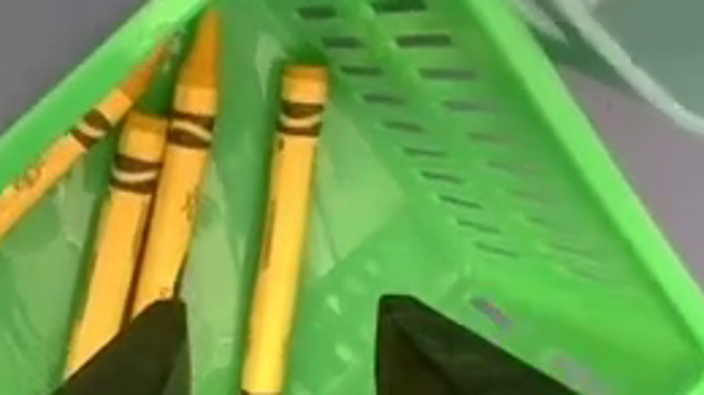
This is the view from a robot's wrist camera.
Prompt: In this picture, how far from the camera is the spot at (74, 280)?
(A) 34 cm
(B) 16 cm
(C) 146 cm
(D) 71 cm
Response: (B) 16 cm

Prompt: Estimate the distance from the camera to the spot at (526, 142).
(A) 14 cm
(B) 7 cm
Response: (A) 14 cm

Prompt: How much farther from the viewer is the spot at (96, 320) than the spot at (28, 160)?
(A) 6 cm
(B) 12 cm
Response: (A) 6 cm

